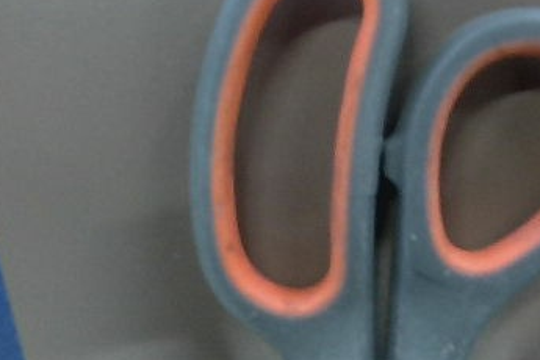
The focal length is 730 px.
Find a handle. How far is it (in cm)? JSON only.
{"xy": [320, 324], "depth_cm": 13.3}
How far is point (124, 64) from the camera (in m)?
0.139
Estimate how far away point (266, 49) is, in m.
0.138
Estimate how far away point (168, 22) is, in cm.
13.8
